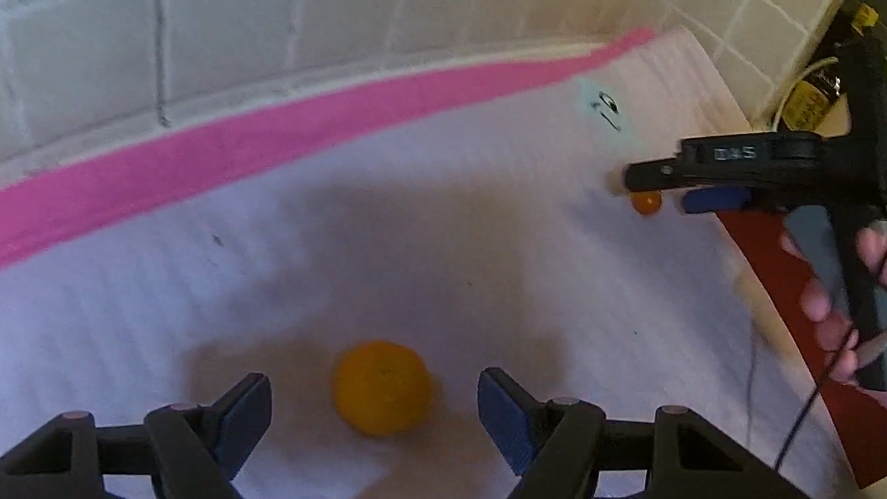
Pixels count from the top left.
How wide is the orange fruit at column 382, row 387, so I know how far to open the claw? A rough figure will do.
4 centimetres
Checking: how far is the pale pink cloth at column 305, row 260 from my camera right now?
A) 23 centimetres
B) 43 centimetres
A
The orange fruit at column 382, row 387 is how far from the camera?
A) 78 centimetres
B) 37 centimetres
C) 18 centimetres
C
